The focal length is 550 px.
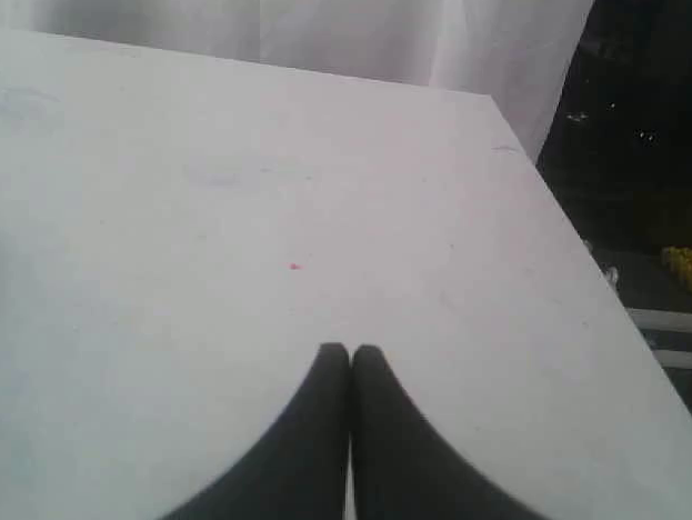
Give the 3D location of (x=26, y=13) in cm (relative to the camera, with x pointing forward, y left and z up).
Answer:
(69.2, 40.7, 31.3)

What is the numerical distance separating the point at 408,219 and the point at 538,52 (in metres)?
0.450

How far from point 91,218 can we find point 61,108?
178 mm

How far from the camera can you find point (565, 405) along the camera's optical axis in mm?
303

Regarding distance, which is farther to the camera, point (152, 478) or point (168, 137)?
point (168, 137)

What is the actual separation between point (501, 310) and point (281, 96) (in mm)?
351

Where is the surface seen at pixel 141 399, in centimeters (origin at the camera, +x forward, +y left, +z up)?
(27.5, 10.1, -6.8)

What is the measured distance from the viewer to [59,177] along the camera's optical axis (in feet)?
1.350

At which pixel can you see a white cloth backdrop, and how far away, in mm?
(326, 29), 715 mm

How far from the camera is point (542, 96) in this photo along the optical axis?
773mm

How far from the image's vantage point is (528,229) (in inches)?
17.24

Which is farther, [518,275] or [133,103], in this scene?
[133,103]

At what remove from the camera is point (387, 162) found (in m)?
0.495

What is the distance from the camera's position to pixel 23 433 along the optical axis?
0.254 m

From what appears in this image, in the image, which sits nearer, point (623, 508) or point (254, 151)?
point (623, 508)

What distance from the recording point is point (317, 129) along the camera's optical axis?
529 millimetres

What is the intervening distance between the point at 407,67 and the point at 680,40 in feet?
2.732

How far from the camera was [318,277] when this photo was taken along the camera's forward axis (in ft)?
1.184
